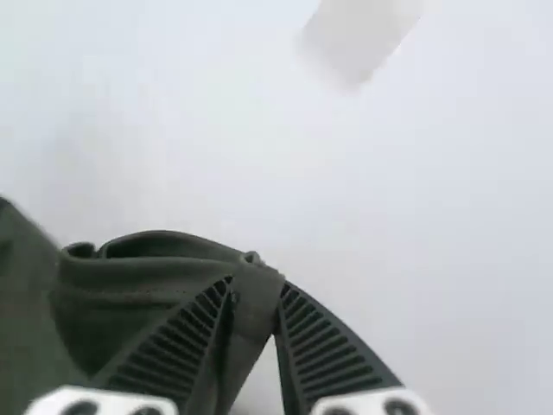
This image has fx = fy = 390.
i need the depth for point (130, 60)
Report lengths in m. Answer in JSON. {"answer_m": 0.291}
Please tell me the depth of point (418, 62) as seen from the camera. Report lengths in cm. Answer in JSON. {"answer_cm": 27.6}
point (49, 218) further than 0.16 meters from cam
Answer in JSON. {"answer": true}
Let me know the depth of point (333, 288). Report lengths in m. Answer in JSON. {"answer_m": 0.373}
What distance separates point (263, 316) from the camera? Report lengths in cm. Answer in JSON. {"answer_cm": 11.5}
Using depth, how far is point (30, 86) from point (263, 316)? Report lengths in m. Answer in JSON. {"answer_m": 0.299}
